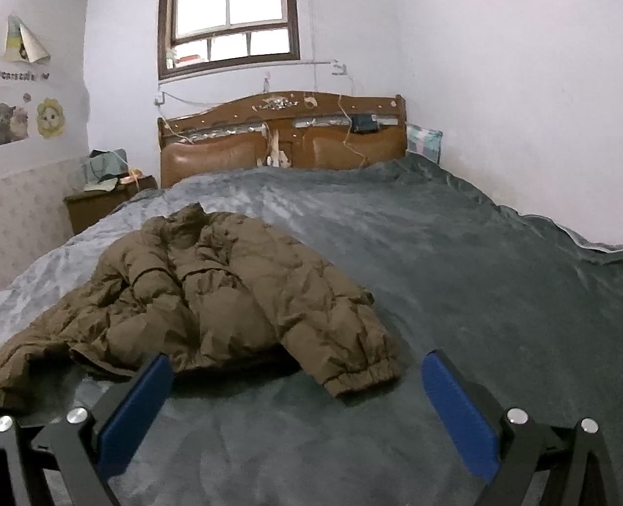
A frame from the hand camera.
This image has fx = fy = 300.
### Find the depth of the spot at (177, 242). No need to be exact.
Roughly 66 cm.

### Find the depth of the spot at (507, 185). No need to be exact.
Roughly 107 cm.

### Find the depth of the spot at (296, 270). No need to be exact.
Roughly 48 cm.

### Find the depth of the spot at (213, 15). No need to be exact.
Roughly 180 cm.

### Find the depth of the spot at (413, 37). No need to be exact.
Roughly 161 cm.

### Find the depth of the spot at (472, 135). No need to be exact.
Roughly 128 cm.

